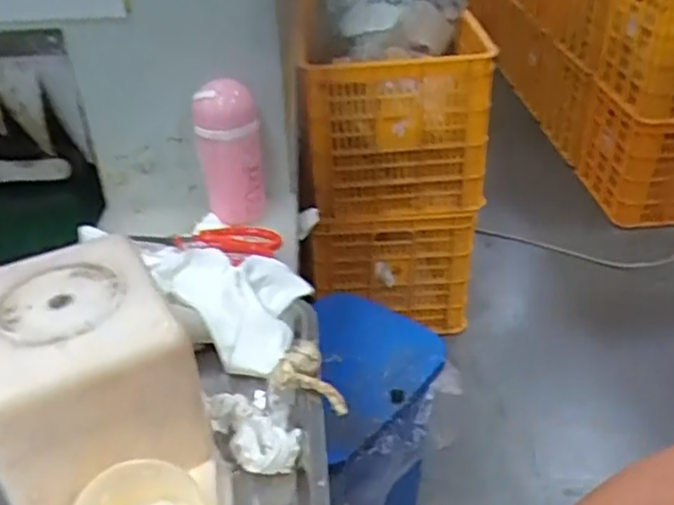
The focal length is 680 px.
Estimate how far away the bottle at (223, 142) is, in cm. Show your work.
Endpoints: (221, 78), (237, 224)
Real size ≈ 17.4 cm
Apparent size = √((237 − 221)² + (224 − 78)²) = 147 px
Depth = focal length × real size / apparent size = 680 × 17.4 / 147 = 80.5 cm
